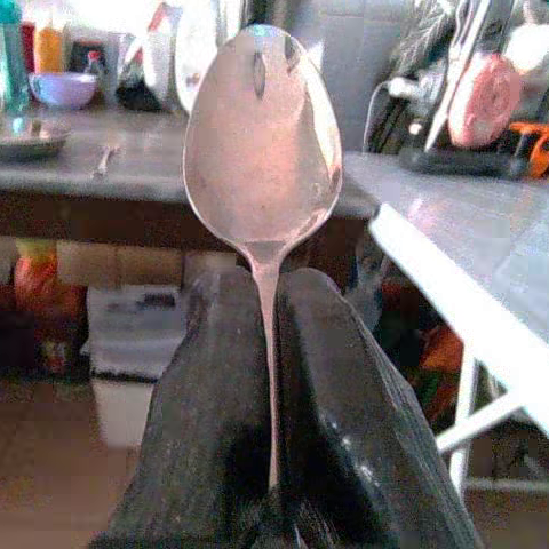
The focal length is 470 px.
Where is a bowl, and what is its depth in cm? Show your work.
Position in the image: (65, 90)
Edge pixels: (32, 90), (95, 90)
Size in pixels = 95 − 32 = 63 px
Actual size ≈ 12.6 cm
Depth = focal length × actual size / size in pixels = 470 × 12.6 / 63 = 94.0 cm
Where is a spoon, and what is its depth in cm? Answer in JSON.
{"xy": [261, 143], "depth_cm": 11.7}
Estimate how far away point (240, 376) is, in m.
0.06
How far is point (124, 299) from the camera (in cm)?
113.0
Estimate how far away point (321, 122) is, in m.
0.12
